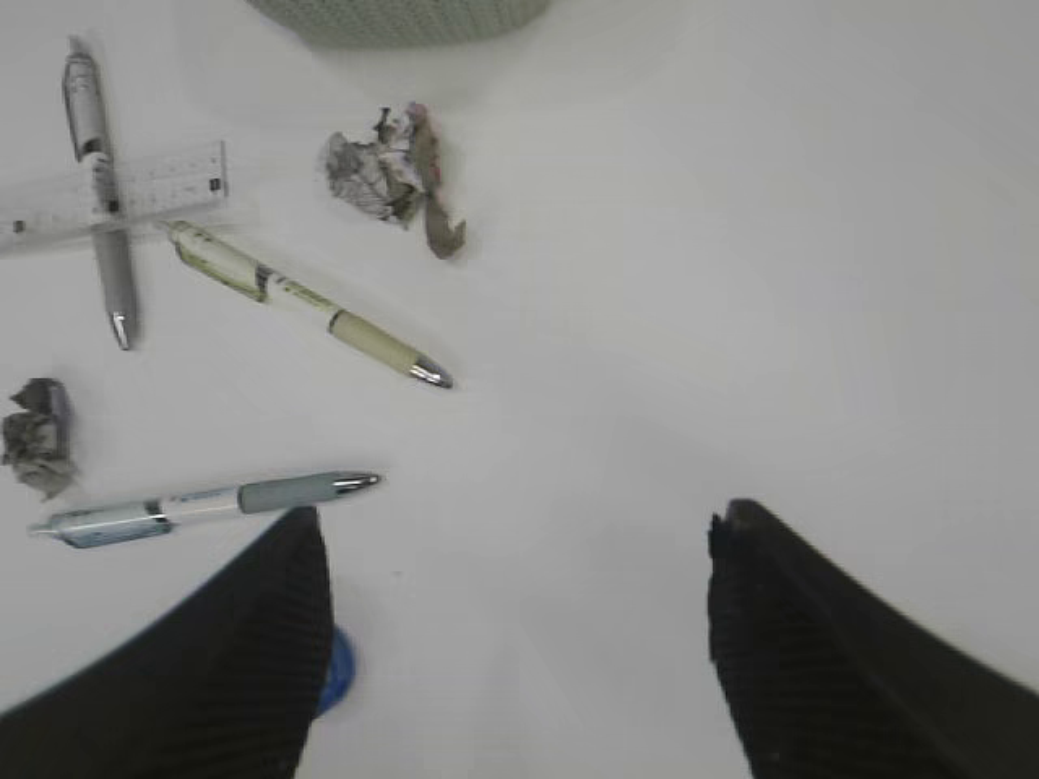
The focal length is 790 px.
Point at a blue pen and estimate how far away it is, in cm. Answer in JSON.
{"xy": [203, 502], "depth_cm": 31.9}
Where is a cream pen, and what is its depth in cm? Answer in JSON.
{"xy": [310, 302], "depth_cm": 32.5}
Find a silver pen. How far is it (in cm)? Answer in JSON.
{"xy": [106, 195], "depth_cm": 34.3}
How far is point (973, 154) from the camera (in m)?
0.305
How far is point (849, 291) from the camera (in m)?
0.304
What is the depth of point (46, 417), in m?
0.332
